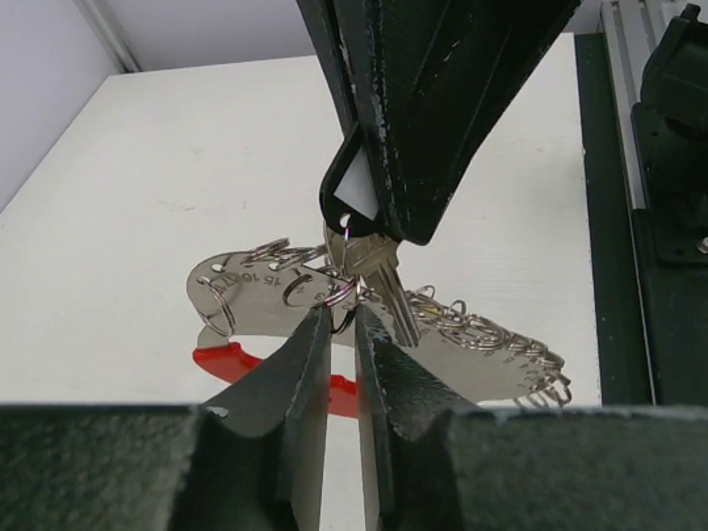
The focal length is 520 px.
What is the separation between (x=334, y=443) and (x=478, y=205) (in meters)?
0.26

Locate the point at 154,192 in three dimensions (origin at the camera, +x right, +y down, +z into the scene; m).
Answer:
(-0.238, -0.087, 0.608)

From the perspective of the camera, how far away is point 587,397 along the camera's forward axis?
36.6 centimetres

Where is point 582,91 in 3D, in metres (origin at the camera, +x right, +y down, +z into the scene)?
(0.249, -0.190, 0.557)

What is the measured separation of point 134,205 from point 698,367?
1.878 feet

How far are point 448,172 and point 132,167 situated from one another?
609mm

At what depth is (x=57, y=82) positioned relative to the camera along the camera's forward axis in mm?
733

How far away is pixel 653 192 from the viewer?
44.2cm

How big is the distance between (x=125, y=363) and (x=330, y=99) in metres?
0.39

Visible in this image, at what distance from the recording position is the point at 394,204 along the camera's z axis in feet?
0.43

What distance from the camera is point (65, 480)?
0.03m

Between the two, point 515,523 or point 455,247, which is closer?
point 515,523

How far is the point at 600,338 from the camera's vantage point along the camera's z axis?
39.1 centimetres

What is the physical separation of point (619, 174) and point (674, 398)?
22.4 centimetres

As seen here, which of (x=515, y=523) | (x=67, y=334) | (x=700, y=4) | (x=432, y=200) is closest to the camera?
(x=515, y=523)

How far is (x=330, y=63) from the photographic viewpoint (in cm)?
12.9

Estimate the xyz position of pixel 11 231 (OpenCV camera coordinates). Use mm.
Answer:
(-425, -42, 627)

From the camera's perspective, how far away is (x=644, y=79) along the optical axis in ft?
1.25

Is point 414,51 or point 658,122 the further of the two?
point 658,122

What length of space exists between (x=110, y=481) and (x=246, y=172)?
0.58 metres

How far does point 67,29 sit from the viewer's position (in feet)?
2.45

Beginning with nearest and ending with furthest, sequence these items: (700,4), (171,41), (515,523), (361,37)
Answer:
(515,523), (361,37), (700,4), (171,41)

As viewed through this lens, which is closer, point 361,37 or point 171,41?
point 361,37
